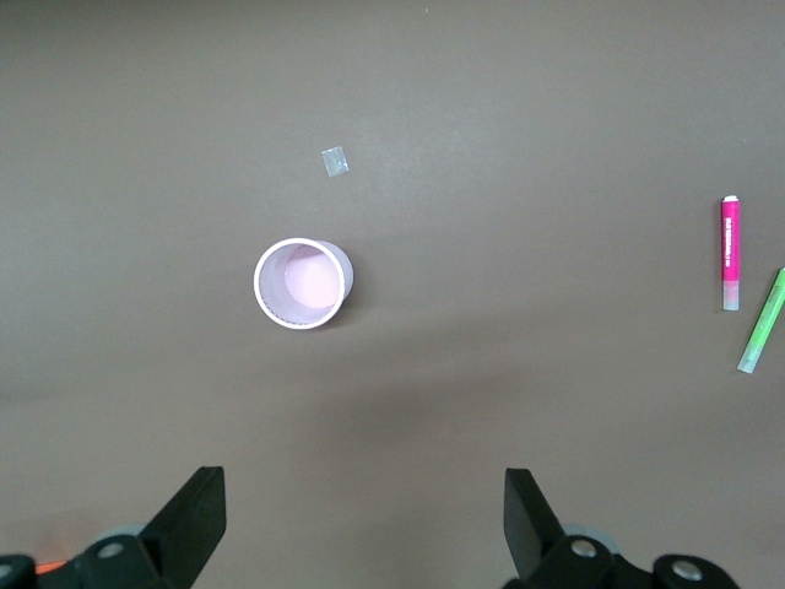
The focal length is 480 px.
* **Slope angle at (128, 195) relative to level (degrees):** 0
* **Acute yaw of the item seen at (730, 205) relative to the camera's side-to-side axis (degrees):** 83
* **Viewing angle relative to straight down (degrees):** 7
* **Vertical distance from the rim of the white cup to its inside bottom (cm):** 9.1
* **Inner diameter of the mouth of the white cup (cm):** 8.2
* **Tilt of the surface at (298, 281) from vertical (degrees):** 88
